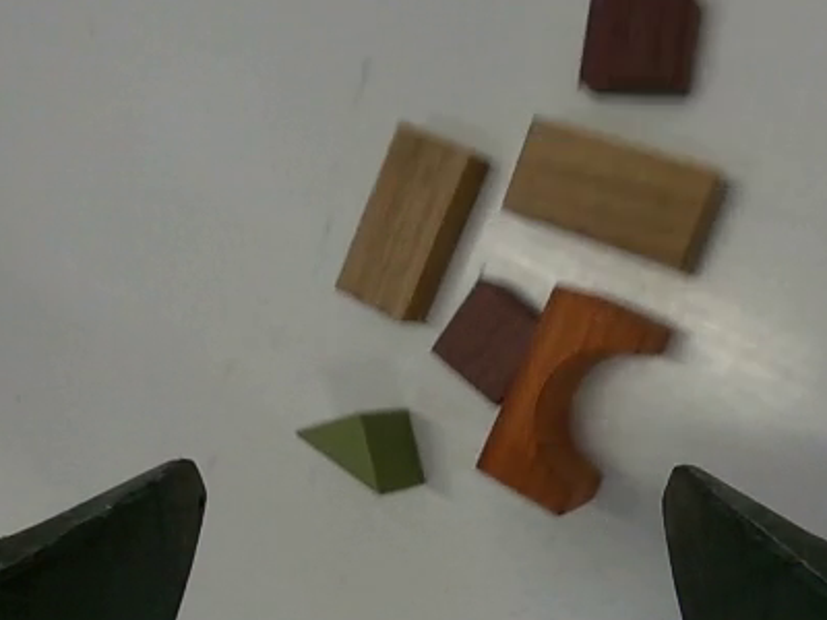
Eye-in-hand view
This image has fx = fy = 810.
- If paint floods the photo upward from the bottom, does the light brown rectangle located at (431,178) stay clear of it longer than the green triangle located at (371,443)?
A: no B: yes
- B
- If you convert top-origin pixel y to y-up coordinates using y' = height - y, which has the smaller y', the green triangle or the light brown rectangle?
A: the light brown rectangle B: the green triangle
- B
